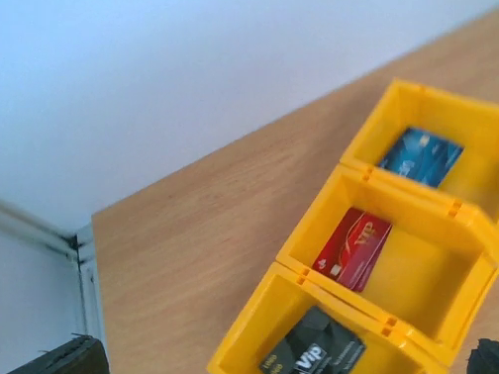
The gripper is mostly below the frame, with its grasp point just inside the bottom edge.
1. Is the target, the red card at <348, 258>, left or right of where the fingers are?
For the red card at <348, 258>, it's right.
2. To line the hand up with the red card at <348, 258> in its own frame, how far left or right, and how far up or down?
You'd move 0.064 meters right and 0.147 meters down.
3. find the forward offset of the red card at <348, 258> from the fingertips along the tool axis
That'd be 0.294 meters.
